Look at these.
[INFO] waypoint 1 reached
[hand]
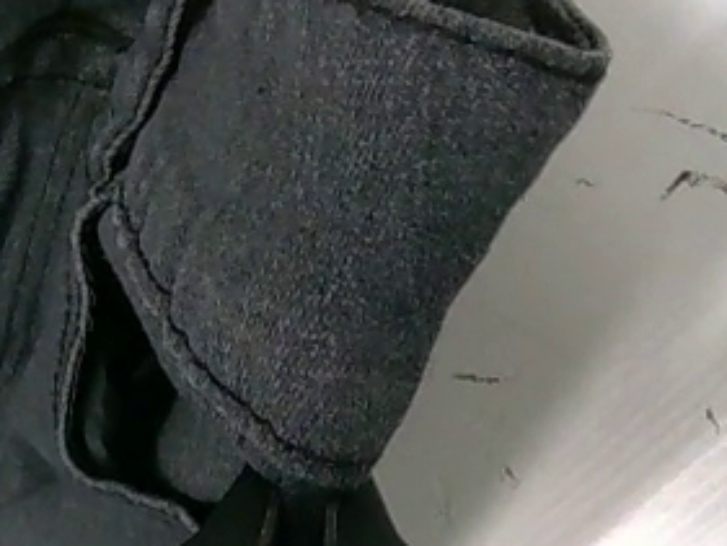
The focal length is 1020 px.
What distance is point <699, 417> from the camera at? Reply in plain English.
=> That's 0.231m.
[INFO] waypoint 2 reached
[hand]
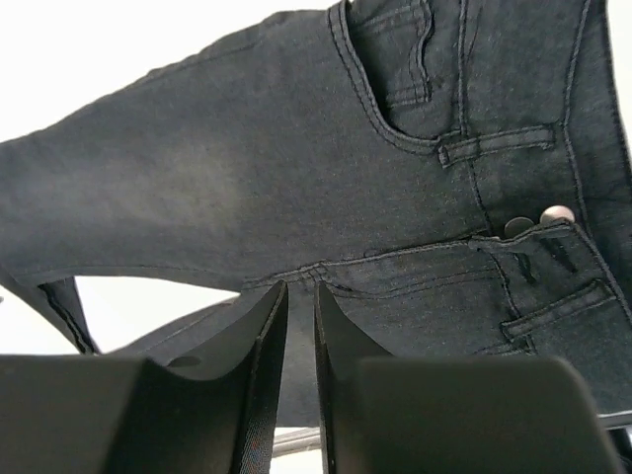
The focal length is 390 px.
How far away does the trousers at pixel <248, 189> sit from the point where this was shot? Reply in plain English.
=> I'd say 0.312m.
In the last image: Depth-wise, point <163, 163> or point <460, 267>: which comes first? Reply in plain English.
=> Closer: point <460, 267>
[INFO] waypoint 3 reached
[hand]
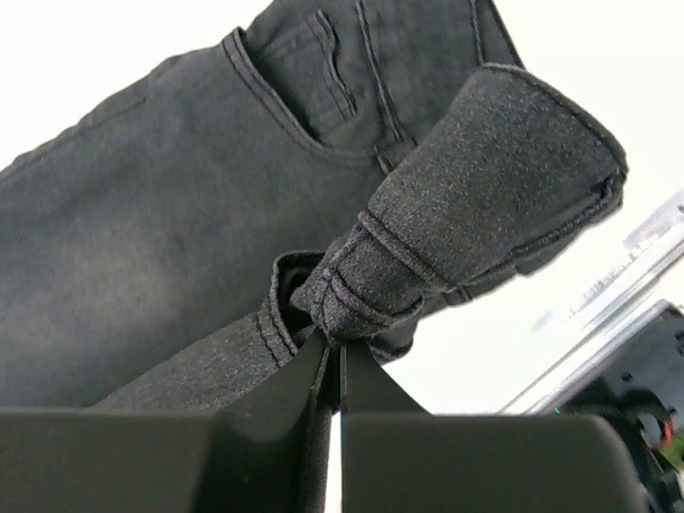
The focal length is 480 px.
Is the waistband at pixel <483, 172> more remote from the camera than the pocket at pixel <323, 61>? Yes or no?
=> no
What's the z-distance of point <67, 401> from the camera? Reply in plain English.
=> Maybe 0.336m.
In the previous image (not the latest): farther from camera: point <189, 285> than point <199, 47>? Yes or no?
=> yes
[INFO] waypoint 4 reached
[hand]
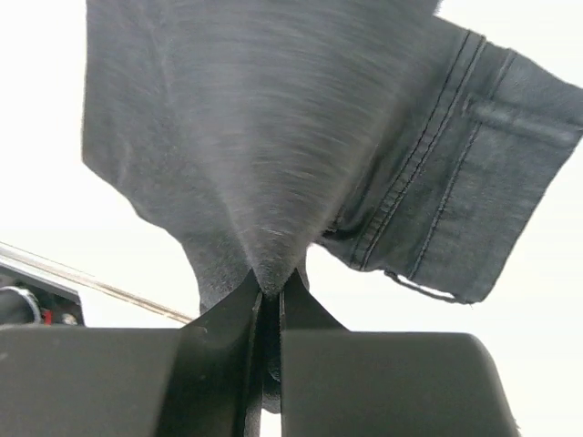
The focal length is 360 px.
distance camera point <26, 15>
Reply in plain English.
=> The depth is 0.328m.
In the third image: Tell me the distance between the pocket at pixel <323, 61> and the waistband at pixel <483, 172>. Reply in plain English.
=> I'd say 0.151m.
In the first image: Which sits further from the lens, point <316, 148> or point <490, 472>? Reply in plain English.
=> Point <490, 472>, it's more distant.
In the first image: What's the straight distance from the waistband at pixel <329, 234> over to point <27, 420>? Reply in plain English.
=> I'd say 0.145m.
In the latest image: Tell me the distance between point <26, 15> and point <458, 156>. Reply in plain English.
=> roughly 0.396m
